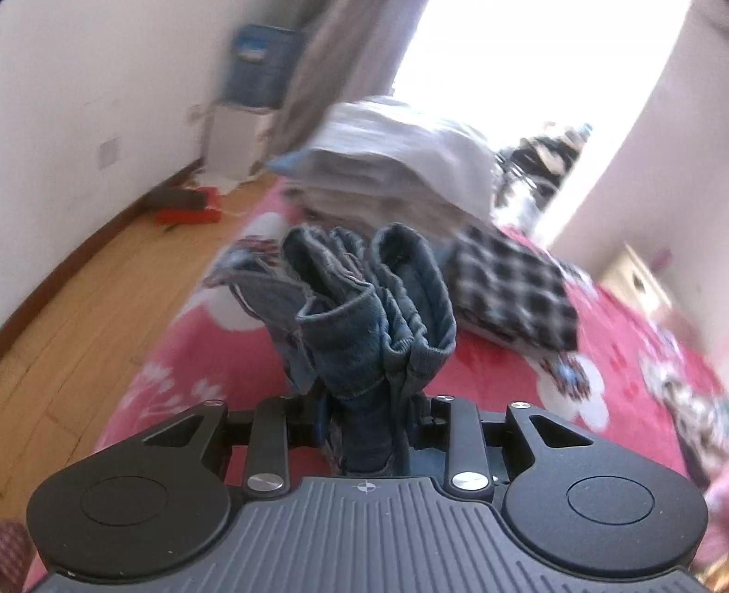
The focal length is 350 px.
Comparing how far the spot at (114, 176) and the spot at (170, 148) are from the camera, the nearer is the spot at (114, 176).
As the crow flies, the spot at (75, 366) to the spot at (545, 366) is 103.7 cm.
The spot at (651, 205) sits 144.2 cm from the camera.
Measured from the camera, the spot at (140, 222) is 105.7 cm away.
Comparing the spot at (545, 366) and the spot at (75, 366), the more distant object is the spot at (75, 366).
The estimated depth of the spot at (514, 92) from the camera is 186.7 cm.
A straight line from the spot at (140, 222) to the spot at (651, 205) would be 251.3 cm long.
